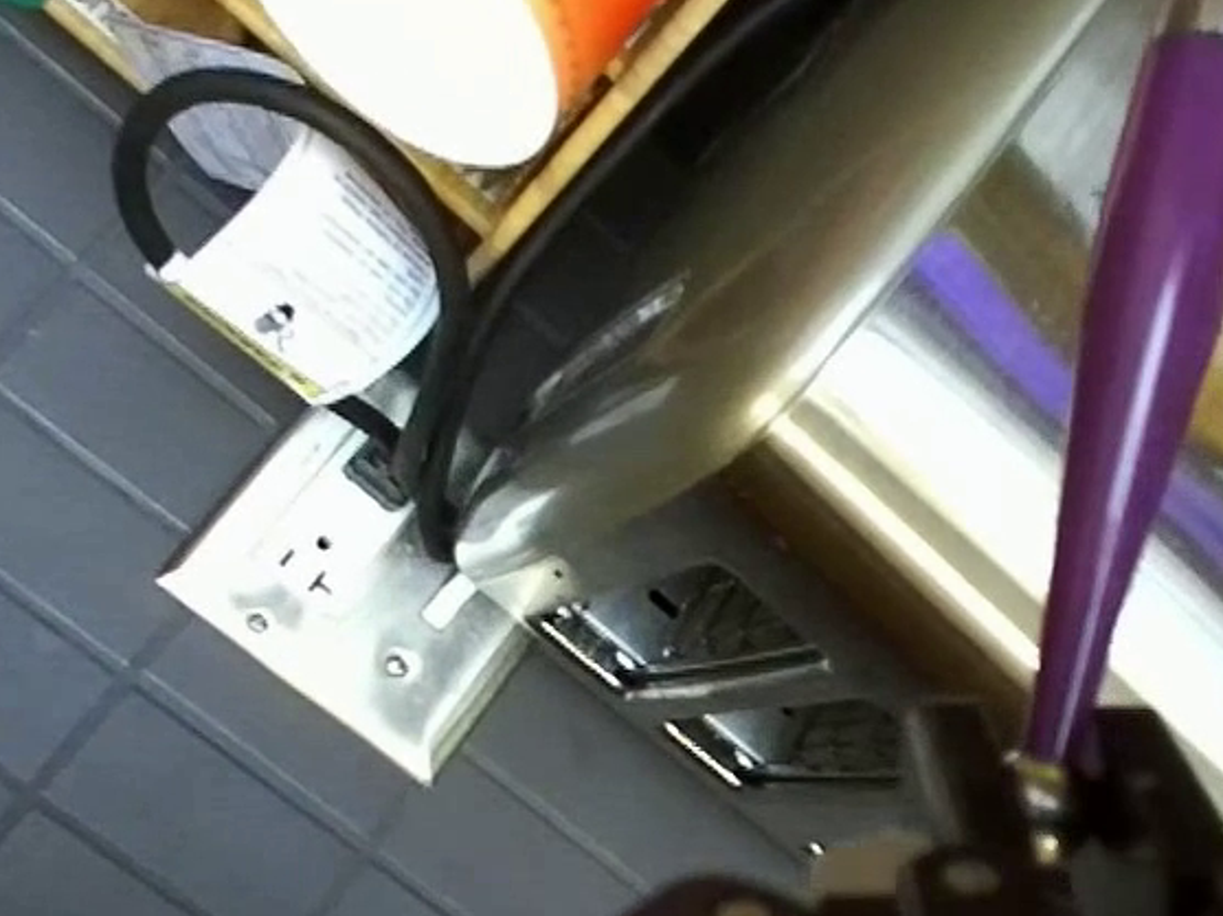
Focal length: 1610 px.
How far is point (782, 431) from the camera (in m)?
0.348
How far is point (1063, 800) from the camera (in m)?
0.152
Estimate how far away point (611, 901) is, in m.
0.601
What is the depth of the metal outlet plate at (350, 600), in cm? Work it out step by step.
Real span: about 11.3 cm
Edges: (235, 491), (493, 693)
Span in pixels = sqrt((493 - 235)^2 + (693 - 491)^2) = 328 px
Depth = focal length * real span / span in pixels = 1610 * 11.3 / 328 = 55.5 cm
